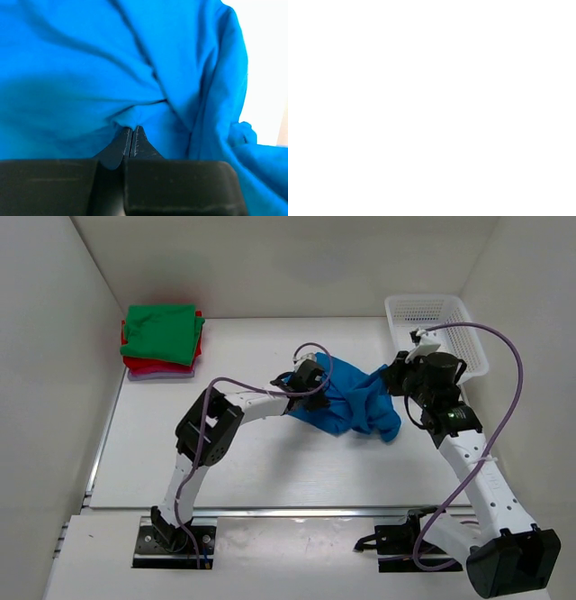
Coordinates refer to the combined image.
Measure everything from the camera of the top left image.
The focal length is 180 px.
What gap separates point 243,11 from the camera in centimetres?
21.5

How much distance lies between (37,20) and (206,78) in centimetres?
13.4

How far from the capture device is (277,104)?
1.144 feet

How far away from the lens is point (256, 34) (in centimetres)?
24.3

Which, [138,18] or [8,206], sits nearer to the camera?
[8,206]

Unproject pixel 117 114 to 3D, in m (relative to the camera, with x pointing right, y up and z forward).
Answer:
(-0.018, -0.004, 0.140)

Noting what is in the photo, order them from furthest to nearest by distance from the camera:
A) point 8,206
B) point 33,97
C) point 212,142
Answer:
point 212,142, point 33,97, point 8,206

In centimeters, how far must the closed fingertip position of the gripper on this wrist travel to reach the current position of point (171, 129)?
3.6

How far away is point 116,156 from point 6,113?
7.9 cm

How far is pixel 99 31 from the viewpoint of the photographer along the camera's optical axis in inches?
4.85

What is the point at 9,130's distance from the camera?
11.2cm

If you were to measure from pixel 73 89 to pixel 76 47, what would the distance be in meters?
0.028

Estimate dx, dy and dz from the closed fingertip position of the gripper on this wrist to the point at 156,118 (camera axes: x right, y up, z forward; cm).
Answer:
(1.9, 0.9, 0.7)

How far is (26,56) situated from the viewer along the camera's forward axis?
0.107 meters

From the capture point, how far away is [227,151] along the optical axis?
12.8cm

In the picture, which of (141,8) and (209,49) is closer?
(141,8)

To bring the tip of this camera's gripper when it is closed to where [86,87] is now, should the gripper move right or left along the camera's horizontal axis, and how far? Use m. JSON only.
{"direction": "left", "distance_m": 0.033}

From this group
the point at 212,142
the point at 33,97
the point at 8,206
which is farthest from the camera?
the point at 212,142

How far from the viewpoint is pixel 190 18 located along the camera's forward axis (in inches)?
5.84

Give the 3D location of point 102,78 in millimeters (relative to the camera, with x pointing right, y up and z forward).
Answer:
(-28, 23, 129)

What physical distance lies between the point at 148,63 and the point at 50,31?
0.073 meters

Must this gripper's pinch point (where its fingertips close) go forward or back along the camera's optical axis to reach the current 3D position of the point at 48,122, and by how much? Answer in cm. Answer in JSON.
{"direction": "back", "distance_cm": 2.8}

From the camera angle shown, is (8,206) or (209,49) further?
(209,49)

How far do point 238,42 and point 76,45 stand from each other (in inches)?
5.26

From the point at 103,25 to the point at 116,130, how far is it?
7.7 centimetres

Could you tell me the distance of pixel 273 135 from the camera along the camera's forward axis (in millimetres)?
379

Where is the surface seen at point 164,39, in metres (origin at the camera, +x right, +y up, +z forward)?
(0.019, 0.057, 0.143)
